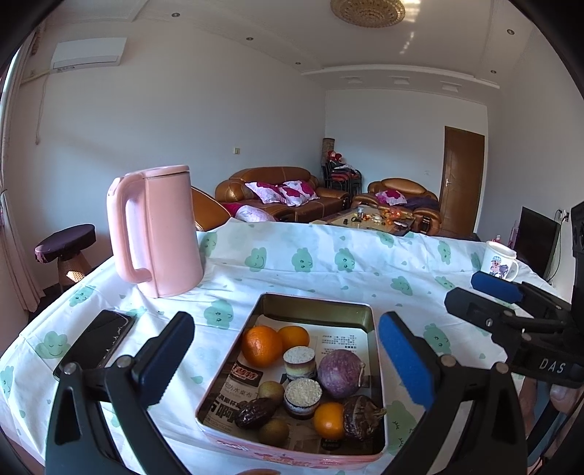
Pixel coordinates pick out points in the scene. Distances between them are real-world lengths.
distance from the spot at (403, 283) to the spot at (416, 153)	170.9 in
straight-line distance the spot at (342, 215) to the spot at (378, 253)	73.5 in
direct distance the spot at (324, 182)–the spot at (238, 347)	175.6 in
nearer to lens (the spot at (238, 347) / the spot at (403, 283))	The spot at (238, 347)
